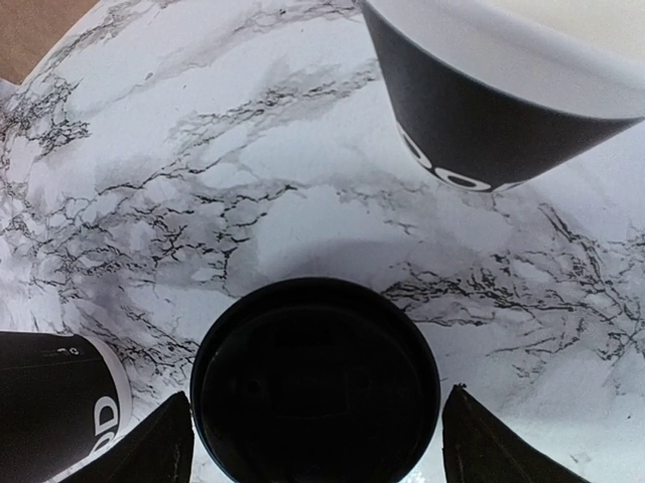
Q1. How far do the arm's fingertips sit from the black cup seen at (498, 96)?
A1. 9.2 cm

Q2. Left/right offset of the black lid seen at (314, 384) with respect to the end effector?
A2. left by 0.1 cm

Q3. Say the depth of the black lid seen at (314, 384).
A3. 8.7 cm

